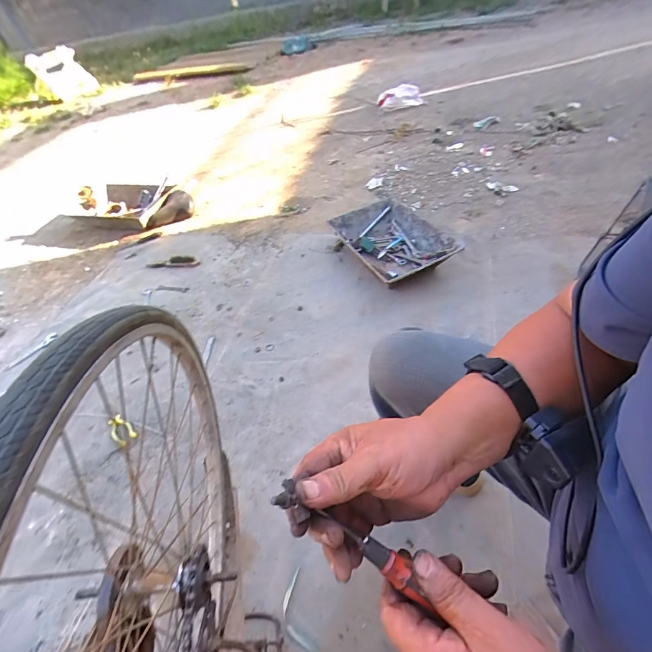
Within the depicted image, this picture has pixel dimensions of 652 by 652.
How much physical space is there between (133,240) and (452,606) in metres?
1.94

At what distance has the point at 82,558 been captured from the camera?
2.656ft

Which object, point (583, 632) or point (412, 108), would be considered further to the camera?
point (412, 108)

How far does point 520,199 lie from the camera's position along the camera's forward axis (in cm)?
139.8

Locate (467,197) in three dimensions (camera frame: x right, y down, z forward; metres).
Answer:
(0.581, -0.529, 1.472)

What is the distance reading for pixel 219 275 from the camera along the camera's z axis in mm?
1470

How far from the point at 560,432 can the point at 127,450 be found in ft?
3.44

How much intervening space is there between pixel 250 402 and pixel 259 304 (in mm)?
427

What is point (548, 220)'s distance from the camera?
1287mm

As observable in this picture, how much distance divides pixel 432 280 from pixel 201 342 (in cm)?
83.4

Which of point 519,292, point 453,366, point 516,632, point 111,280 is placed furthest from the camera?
point 111,280

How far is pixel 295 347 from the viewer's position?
1157 mm

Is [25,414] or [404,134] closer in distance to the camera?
[25,414]

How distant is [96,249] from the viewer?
1733 mm

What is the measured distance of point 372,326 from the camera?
114.5cm

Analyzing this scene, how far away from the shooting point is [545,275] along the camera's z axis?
1.15 metres

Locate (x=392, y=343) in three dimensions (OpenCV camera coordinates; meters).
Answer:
(0.093, 0.025, 0.503)

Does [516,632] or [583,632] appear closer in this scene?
[516,632]

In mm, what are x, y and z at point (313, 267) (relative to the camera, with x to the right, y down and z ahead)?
(-48, -232, 1409)

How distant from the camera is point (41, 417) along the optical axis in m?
0.22

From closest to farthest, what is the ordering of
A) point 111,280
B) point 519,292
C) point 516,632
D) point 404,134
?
point 516,632
point 519,292
point 111,280
point 404,134

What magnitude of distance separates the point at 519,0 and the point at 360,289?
1841 mm

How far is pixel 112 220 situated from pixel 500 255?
67.99 inches
